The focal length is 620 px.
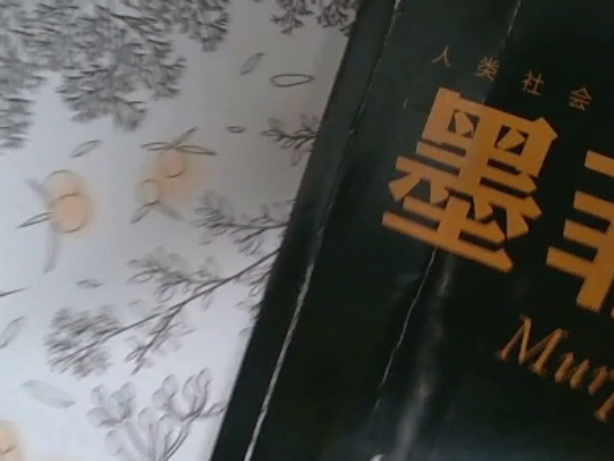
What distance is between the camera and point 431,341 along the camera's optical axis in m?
0.115

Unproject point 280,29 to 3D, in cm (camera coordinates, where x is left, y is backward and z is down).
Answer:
(0.5, -13.4, -4.2)

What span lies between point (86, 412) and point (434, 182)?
10.5 cm

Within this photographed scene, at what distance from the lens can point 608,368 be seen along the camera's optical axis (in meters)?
0.106

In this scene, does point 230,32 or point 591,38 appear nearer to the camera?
point 591,38

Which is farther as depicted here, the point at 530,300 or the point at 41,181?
the point at 41,181

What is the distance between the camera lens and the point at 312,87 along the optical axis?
13.3 centimetres

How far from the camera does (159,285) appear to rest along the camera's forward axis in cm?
14.7

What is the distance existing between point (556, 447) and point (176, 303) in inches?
3.45

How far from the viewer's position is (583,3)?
104mm

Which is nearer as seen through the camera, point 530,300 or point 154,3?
point 530,300

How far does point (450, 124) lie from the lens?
0.111 metres

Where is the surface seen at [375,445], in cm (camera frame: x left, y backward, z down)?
(-1.4, -11.9, 4.2)

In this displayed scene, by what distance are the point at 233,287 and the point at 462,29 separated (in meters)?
0.073

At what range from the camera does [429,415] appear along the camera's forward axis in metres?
0.115

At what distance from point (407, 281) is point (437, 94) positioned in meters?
0.034

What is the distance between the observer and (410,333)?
0.116 metres

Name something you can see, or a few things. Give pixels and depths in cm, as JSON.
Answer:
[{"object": "black book", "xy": [529, 289], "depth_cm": 10.9}]
